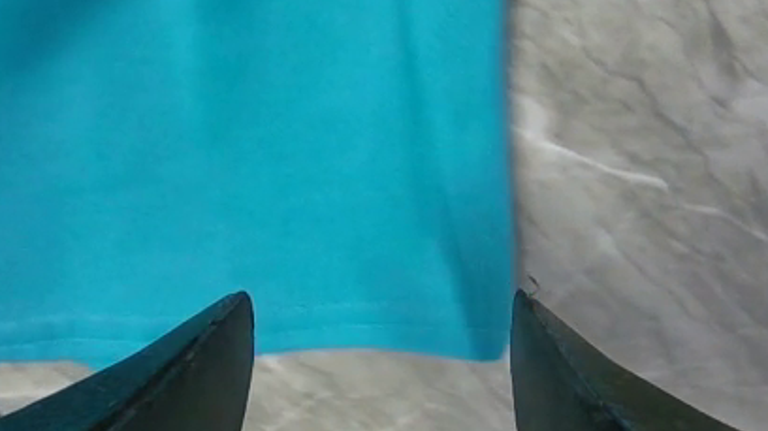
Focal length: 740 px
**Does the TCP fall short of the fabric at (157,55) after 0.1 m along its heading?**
no

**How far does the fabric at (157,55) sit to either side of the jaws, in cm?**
left by 5.9 cm

